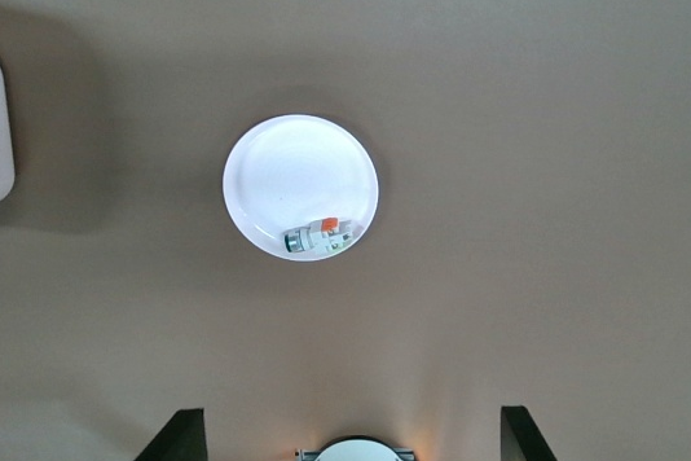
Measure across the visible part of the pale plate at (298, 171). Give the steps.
Actual span ≈ 18.4 cm
Edge pixels: (223, 188), (378, 188)
Apparent span = 378 − 223 = 155 px
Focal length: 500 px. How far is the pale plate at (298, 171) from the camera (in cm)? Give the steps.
Depth = focal length × actual span / apparent span = 500 × 18.4 / 155 = 59.4 cm
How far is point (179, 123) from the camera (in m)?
0.577
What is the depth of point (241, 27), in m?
0.538
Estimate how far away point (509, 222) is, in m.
0.638
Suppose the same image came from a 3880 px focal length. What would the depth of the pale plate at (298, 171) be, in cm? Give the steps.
Depth = focal length × actual span / apparent span = 3880 × 18.4 / 155 = 460.6 cm
